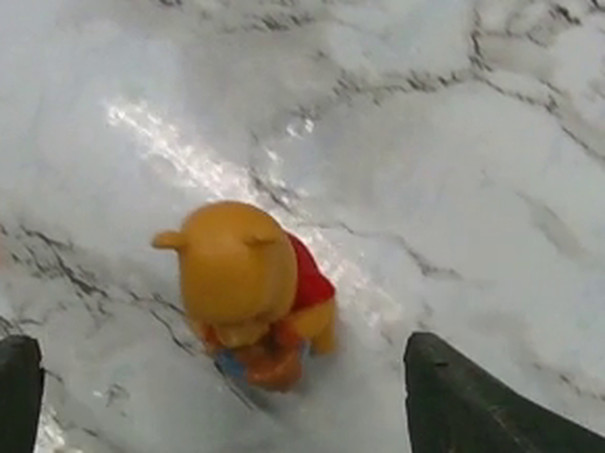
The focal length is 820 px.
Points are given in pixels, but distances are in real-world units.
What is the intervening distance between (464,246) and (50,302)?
10.0 centimetres

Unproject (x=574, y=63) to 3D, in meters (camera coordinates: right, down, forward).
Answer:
(0.065, -0.039, 0.201)

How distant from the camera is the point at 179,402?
0.19 metres

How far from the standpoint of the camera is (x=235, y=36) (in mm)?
212

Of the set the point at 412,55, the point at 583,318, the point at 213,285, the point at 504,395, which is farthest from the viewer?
the point at 412,55

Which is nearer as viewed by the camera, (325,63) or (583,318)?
(583,318)

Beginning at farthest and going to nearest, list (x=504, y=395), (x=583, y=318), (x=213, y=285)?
(x=583, y=318)
(x=213, y=285)
(x=504, y=395)

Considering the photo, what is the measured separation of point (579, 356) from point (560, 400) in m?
0.01

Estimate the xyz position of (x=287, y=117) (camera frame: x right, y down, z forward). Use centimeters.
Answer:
(-0.4, -2.7, 20.4)

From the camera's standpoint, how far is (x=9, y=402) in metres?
0.13

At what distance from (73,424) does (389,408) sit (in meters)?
0.07

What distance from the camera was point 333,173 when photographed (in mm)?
199

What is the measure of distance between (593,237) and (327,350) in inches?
2.58

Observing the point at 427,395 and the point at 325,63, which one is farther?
the point at 325,63

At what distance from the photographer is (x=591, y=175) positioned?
7.59 inches

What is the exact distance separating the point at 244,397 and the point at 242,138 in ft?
0.21

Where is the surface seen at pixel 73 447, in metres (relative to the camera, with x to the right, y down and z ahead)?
(-0.054, 0.052, 0.187)

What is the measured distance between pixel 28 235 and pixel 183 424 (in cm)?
6.3

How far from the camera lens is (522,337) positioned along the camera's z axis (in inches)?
7.25

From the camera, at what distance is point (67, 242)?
20.1 cm

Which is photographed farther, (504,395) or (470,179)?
(470,179)

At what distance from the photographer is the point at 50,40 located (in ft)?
0.71

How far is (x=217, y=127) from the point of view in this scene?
20.5 cm
